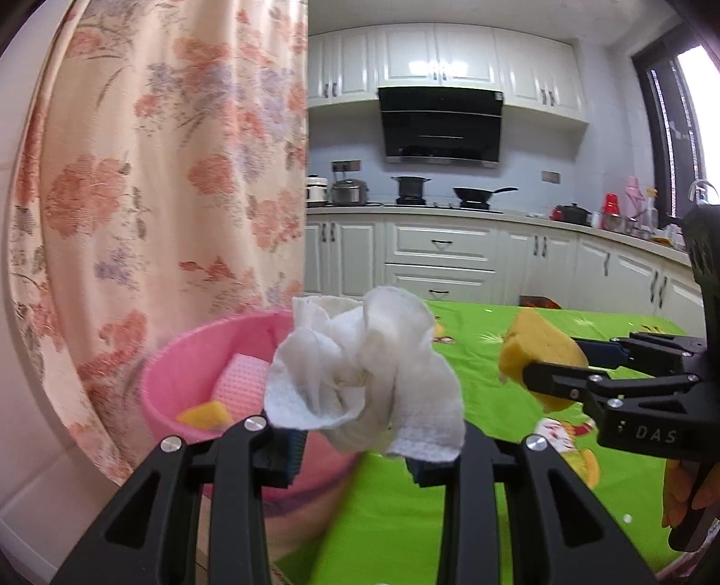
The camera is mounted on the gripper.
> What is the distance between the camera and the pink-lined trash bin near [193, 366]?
30.4 centimeters
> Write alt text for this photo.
Two black grippers hold a crumpled white item and a yellow item above a green surface in a kitchen with white cabinets.
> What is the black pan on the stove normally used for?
Cooking
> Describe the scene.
A gripper holds a crumpled white cloth or paper towel near a pink container and a bright green surface, while a second gripper on the right holds a yellow, sponge-like item. Behind them is a kitchen with white cabinets, a black range hood and cookware on the counter. A floral curtain hangs on the left.
